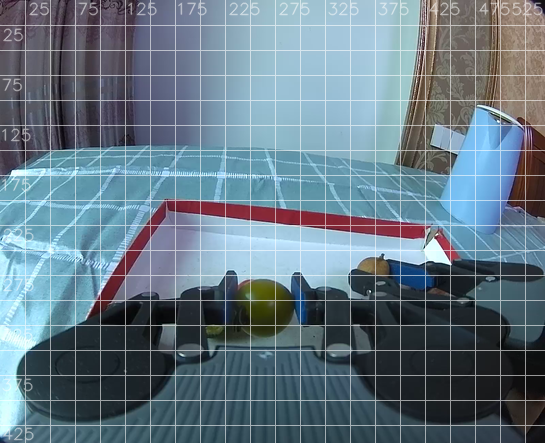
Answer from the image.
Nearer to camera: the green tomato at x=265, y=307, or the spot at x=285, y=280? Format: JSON {"estimate": "green tomato at x=265, y=307"}
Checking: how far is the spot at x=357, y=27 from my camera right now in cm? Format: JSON {"estimate_cm": 74.0}
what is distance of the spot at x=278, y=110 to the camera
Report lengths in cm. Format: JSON {"estimate_cm": 97.5}
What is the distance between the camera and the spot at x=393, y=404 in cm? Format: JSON {"estimate_cm": 3.9}
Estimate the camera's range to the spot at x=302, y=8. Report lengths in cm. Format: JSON {"estimate_cm": 74.1}
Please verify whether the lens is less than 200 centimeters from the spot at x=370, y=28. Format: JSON {"estimate": true}
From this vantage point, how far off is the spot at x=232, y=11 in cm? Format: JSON {"estimate_cm": 77.9}
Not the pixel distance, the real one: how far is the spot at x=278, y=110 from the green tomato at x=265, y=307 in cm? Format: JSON {"estimate_cm": 97.9}
